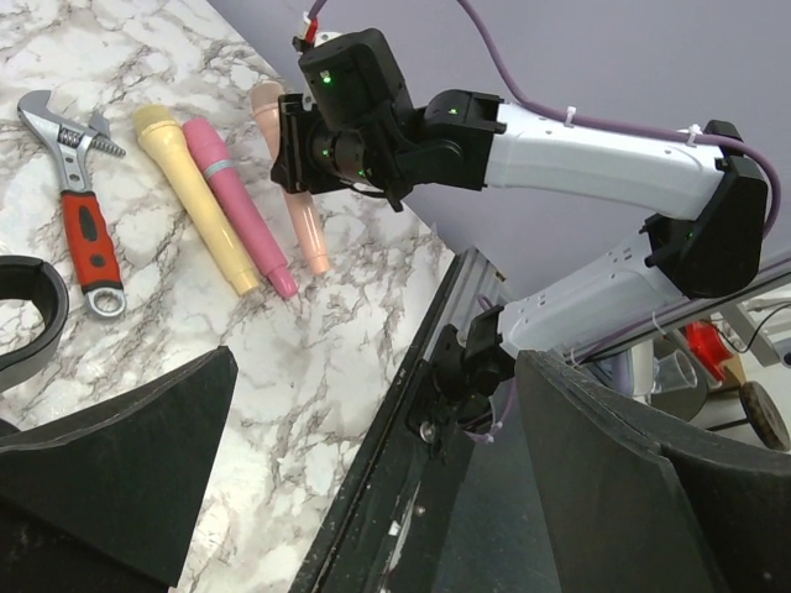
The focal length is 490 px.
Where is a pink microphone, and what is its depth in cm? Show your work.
Position in the image: (210, 153)
Endpoints: (192, 118), (286, 298)
Span in the image = sqrt((286 - 192)^2 + (298 - 118)^2) = 203 px
True span ≈ 23.6 cm
Distance = focal length * true span / span in the image = 490 * 23.6 / 203 = 57.0 cm
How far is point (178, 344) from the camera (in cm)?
47.6
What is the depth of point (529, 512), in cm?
68.8
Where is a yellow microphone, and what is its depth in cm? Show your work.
Position in the image: (161, 136)
Endpoints: (142, 108), (256, 285)
Span in the image = sqrt((256 - 142)^2 + (285 - 108)^2) = 211 px
True span ≈ 23.0 cm
Distance = focal length * true span / span in the image = 490 * 23.0 / 211 = 53.4 cm
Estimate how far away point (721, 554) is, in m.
0.061
